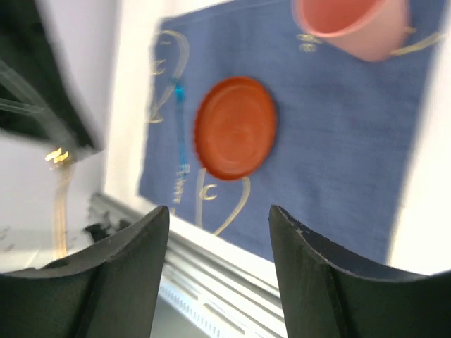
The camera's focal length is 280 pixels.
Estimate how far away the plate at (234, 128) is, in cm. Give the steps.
True size ≈ 17.2 cm
Edge pixels: (235, 77), (235, 179)
Size in the image = 179 − 77 = 102 px
Distance = focal length × true size / size in the image = 280 × 17.2 / 102 = 47.2 cm
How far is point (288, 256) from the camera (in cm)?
10.9
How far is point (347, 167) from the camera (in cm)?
35.5
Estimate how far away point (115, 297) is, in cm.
7.4
